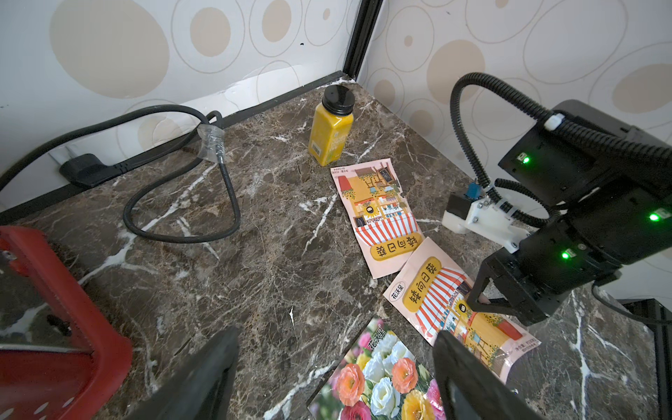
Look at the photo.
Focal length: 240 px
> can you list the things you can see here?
there's a yellow bottle, some colorful packets, a black cable, a red plastic object and a black robot arm on a marble-look surface.
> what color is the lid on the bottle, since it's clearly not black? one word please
black
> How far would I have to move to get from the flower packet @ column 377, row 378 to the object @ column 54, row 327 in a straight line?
276 millimetres
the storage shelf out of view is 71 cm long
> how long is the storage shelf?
it's 71 cm long
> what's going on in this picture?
a black robot arm with green lights reaches over a dark marble-look tabletop with colorful packets, a yellow bottle and a black cable on it.
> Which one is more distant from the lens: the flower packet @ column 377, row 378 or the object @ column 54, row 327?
the flower packet
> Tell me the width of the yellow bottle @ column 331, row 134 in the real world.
53 millimetres
